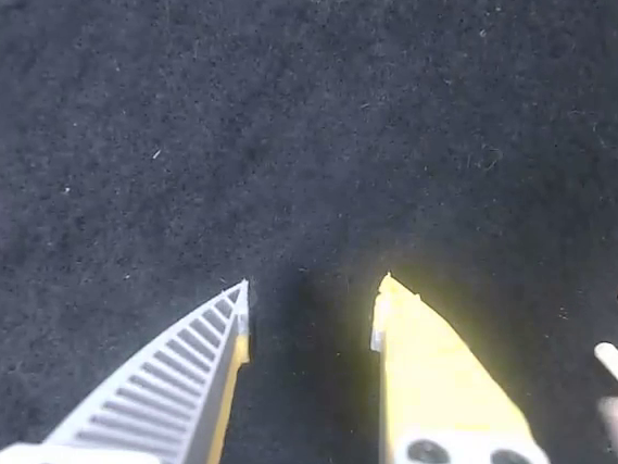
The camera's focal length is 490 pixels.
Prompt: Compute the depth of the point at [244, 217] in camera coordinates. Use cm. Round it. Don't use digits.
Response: Fourteen centimetres

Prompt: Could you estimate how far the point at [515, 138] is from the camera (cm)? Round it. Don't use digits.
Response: Fifteen centimetres

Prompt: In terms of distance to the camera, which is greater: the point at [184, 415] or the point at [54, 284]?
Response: The point at [54, 284]

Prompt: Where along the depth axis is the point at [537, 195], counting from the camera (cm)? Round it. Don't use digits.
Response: Fifteen centimetres

